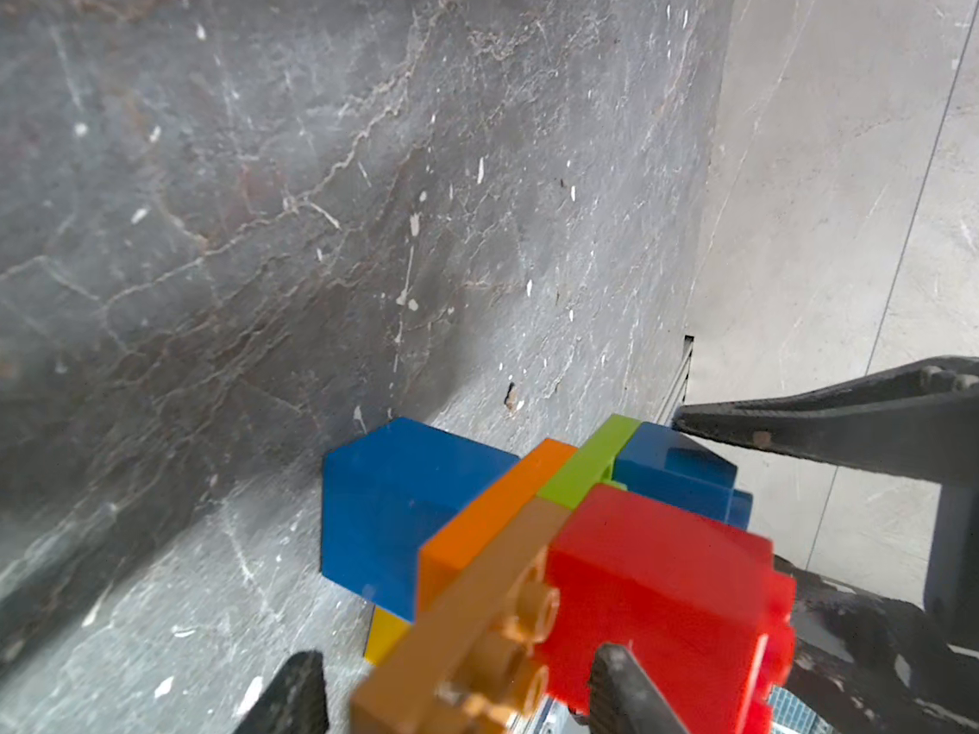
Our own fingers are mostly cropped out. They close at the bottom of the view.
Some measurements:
### Determine the axial distance between the fingertips and the red block.
9 millimetres

### Does the red block lie left or right of the jaws?
Right

### vertical distance from gripper axis to the red block (tool frame)?
12 millimetres up

